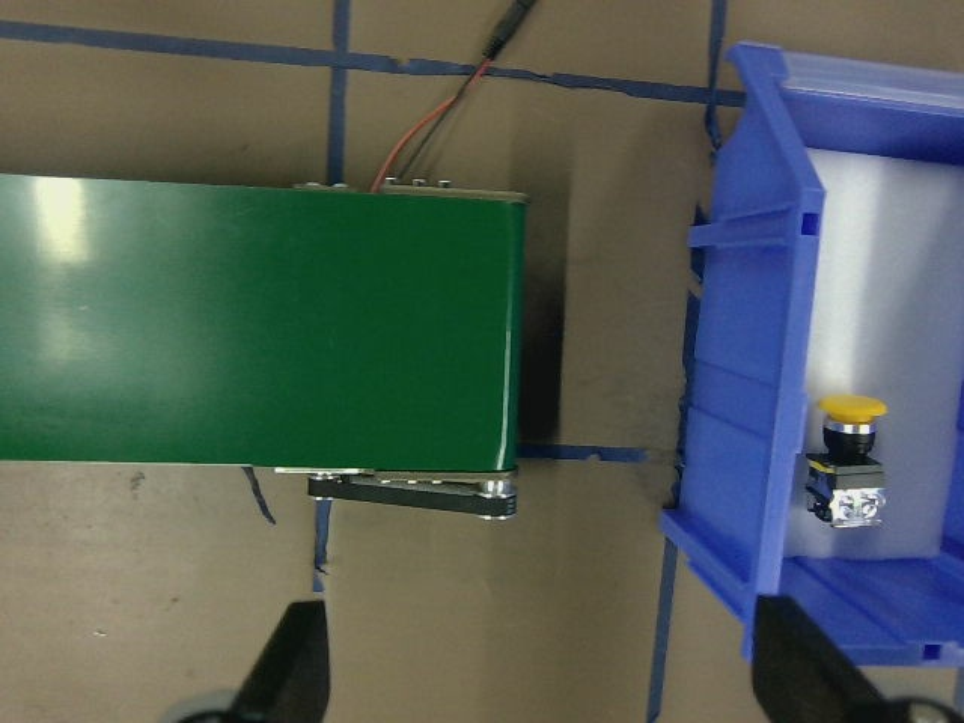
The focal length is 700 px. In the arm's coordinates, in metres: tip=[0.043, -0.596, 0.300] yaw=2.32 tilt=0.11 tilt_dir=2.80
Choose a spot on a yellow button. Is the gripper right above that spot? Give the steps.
Yellow button: at (845, 407)
Where the gripper would land: (465, 441)
Offset right in the image ≈ 0.236 m
Offset up in the image ≈ 0.009 m
Image right, in the arm's axes = (cos(yaw), sin(yaw)) = (cos(2.32), sin(2.32)) = (-0.681, 0.732)
Image up, in the arm's axes = (-sin(yaw), cos(yaw)) = (-0.732, -0.681)
Move = offset right × image right + offset up × image up = 0.236 × (-0.681, 0.732) + 0.009 × (-0.732, -0.681) = (-0.167, 0.167) m
New position = tip + move = (0.043, -0.596) + (-0.167, 0.167) = (-0.124, -0.429) m
Length of the move = √((-0.167)² + 0.167²) = 0.236 m
Lined up (within 0.02 m)? 0.236 ≥ 0.02, so no
